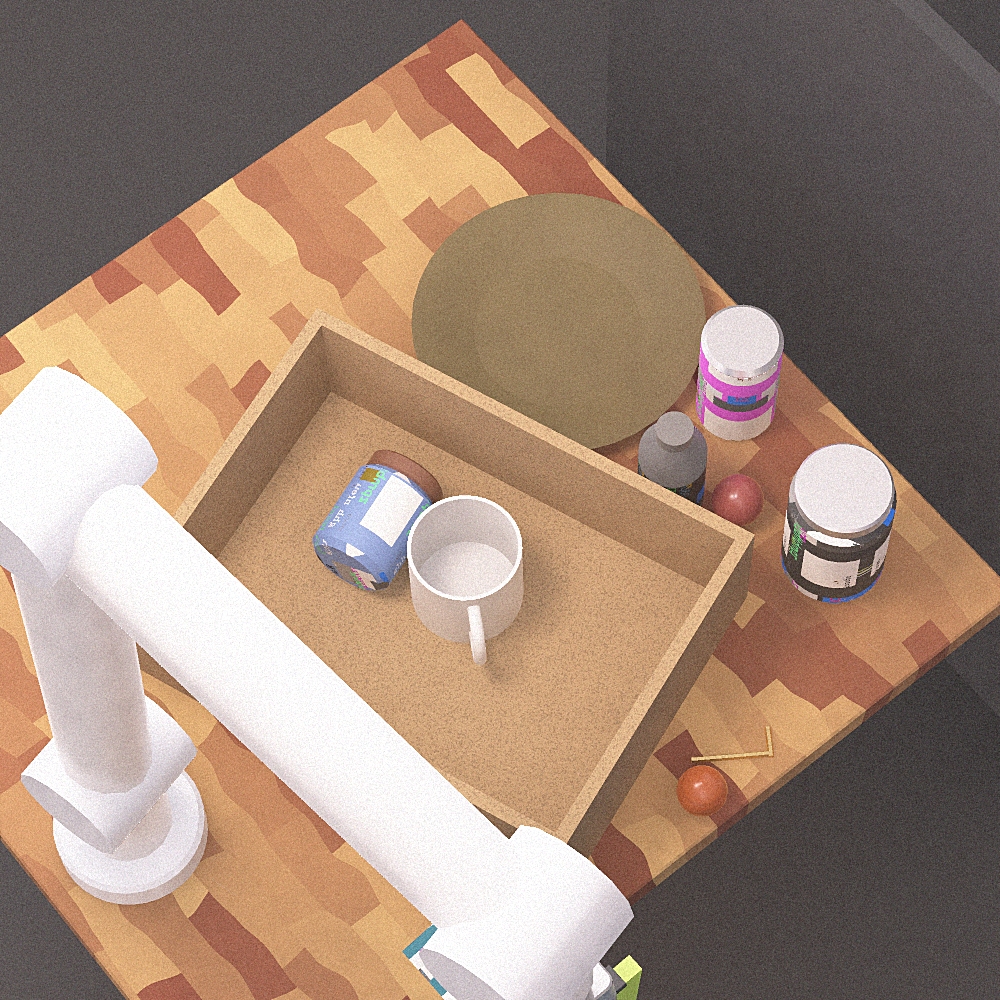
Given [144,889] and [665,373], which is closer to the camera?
[144,889]

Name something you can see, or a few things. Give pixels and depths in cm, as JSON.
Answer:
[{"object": "ball", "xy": [702, 791], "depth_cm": 257.3}, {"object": "can", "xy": [739, 372], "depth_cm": 263.5}]

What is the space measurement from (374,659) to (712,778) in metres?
0.29

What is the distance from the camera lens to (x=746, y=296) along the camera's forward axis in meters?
3.29

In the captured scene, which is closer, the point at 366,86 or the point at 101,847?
the point at 101,847

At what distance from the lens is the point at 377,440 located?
9.011ft

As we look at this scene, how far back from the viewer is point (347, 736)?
1958 millimetres

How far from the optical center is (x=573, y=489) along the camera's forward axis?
266.3 centimetres

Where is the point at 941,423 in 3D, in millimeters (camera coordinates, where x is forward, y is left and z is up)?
(3080, -409, 71)

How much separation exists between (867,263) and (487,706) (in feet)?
2.03

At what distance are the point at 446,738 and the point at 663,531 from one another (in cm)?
23.8

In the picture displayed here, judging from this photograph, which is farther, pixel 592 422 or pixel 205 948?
pixel 592 422

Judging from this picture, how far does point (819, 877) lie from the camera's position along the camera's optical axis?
10.999 feet

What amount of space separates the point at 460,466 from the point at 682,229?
26.34 inches

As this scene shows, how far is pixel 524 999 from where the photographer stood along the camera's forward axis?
1.96 metres

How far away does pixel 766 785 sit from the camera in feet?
8.58

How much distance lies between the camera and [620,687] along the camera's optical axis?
8.692 ft

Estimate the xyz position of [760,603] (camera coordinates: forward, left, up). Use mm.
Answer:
(2681, -210, -84)
